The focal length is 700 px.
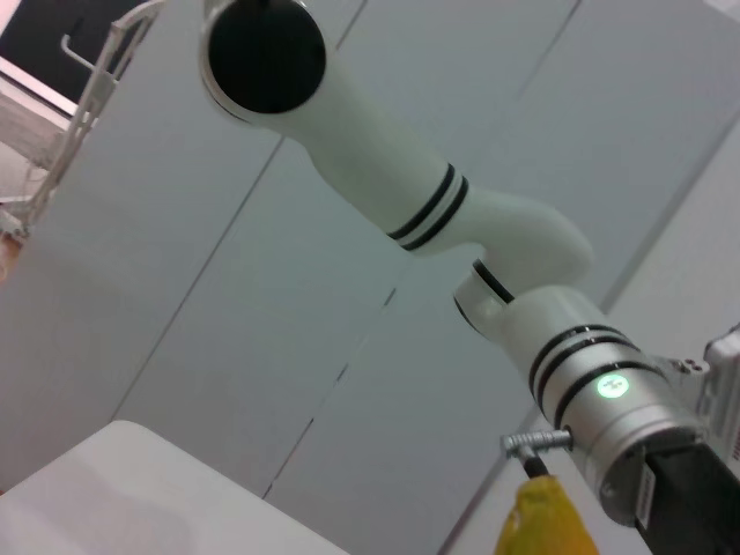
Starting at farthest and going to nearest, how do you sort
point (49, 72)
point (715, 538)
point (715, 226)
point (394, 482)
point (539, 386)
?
1. point (49, 72)
2. point (394, 482)
3. point (715, 226)
4. point (539, 386)
5. point (715, 538)

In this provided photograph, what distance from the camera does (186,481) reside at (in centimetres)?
65.3

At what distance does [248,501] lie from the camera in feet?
2.27

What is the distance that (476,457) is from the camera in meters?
1.27

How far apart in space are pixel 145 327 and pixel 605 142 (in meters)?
0.93

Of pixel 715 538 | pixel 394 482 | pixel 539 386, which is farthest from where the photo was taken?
pixel 394 482

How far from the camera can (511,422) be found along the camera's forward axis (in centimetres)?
126.5

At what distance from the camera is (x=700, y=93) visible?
1.24 metres

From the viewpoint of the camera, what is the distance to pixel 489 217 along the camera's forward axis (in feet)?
1.28

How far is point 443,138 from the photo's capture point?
1.29 m

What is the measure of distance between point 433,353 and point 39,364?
786mm

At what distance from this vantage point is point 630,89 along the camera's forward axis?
1.25m

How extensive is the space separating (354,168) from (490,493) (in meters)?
0.96

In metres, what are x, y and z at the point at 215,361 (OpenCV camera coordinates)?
(-0.309, 0.155, 1.333)

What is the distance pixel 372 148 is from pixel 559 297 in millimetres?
129

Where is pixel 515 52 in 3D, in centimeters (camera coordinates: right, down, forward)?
(24.9, -41.3, 127.9)

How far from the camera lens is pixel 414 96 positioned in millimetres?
1300

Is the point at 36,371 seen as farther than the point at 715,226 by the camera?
Yes

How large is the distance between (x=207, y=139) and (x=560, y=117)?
659 millimetres

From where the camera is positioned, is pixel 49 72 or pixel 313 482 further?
pixel 49 72

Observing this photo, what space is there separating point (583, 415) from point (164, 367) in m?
1.16

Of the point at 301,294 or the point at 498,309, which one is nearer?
the point at 498,309

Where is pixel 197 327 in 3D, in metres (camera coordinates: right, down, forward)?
(-0.346, 0.091, 1.340)
